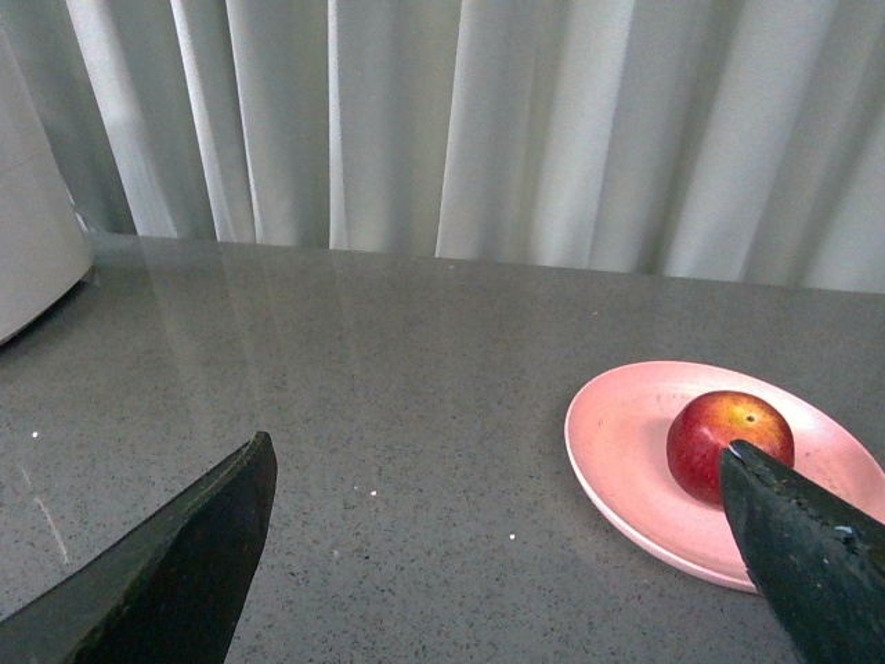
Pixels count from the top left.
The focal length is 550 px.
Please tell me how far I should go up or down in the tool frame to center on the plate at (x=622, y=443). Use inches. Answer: The gripper should go 8.9 inches down.
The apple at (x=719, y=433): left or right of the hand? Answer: Right, as far as I can tell.
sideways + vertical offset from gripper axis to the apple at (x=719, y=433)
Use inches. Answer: It's 6.9 inches right and 6.6 inches down in the gripper's frame.
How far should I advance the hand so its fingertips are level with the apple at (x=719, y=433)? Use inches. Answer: I'd say 8.2 inches.
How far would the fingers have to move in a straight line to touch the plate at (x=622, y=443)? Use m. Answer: About 0.375 meters from the plate at (x=622, y=443).
